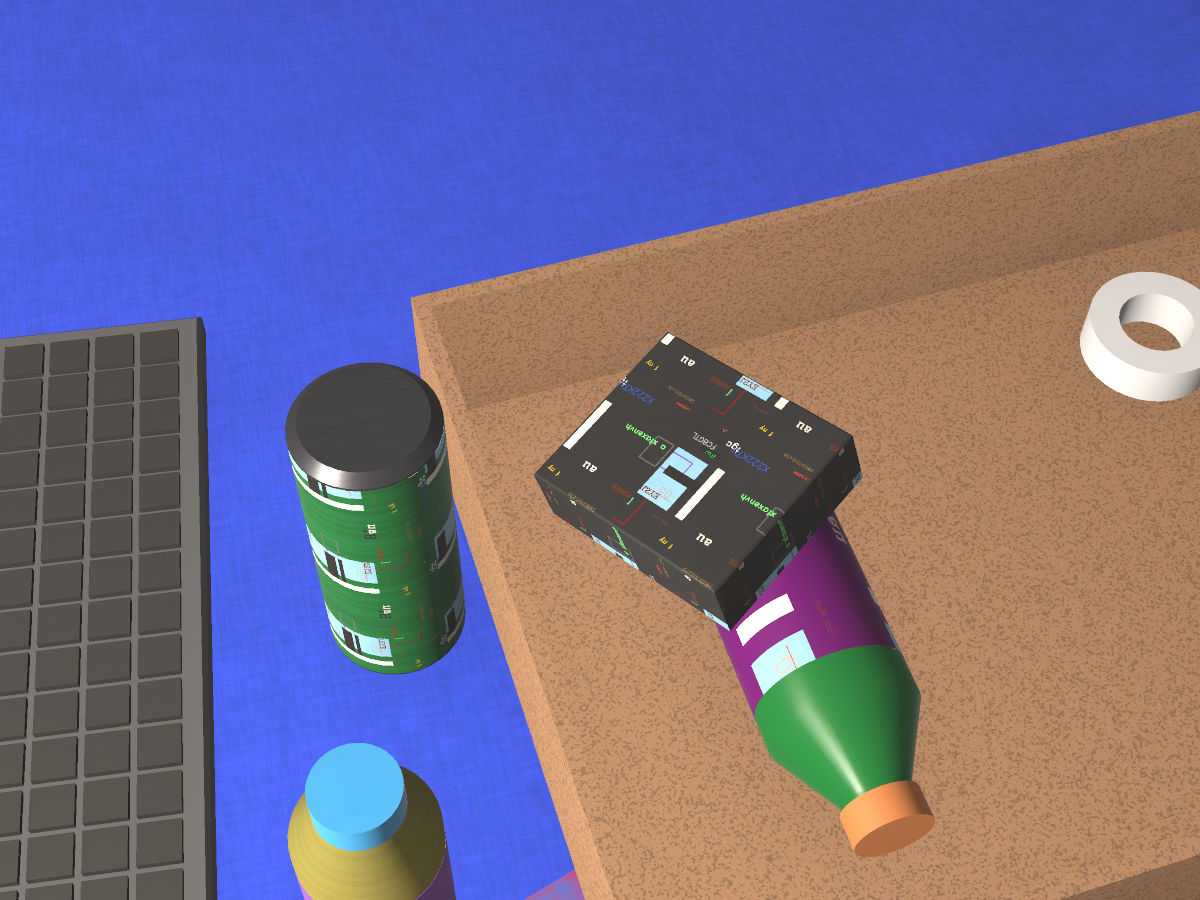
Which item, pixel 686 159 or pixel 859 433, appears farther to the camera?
pixel 686 159

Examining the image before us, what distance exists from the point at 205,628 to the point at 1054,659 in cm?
32.8

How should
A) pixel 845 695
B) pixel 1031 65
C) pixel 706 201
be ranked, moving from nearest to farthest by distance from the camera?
pixel 845 695 < pixel 706 201 < pixel 1031 65

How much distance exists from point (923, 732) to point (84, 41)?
54.4 centimetres

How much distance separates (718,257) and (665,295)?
2.7 centimetres

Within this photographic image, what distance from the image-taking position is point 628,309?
2.392 ft

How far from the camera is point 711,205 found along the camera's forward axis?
0.826m

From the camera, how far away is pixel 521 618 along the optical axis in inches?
23.90

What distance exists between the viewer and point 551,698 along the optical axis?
58.9 cm

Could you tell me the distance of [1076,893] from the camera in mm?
550

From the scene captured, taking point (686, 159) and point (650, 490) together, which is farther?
point (686, 159)

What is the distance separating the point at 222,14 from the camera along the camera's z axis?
0.903 metres

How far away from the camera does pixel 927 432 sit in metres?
0.743

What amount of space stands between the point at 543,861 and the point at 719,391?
182mm

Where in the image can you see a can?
[379, 514]

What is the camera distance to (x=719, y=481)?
0.625m

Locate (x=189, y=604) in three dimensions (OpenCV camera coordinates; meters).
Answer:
(-0.159, 0.060, 0.683)

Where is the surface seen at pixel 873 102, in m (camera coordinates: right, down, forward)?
(0.135, -0.171, 0.867)
